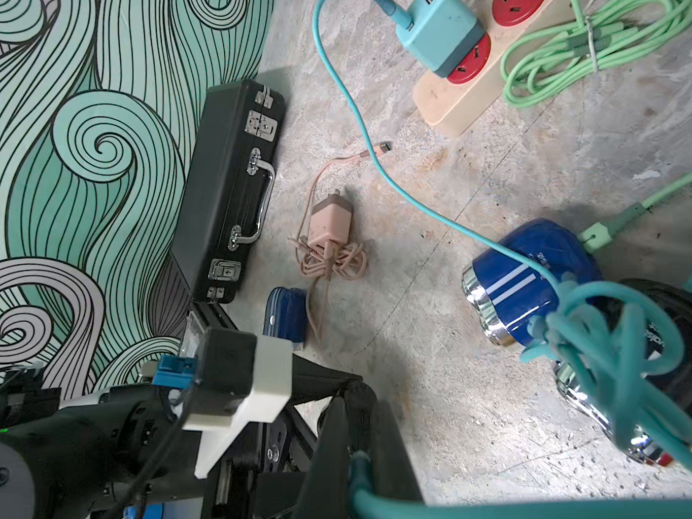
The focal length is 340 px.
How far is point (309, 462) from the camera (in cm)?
34.3
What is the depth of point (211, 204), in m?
0.47
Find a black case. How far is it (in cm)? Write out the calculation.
Position in the image: (231, 172)
Opposite edges: (202, 302), (253, 81)
Span in the image = √((253 - 202)² + (302 - 81)²) = 227 px
Physical span ≈ 29.4 cm
Distance from the camera = focal length · physical span / span in the image = 340 · 29.4 / 227 = 44.0 cm
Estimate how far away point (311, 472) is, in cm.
6.9
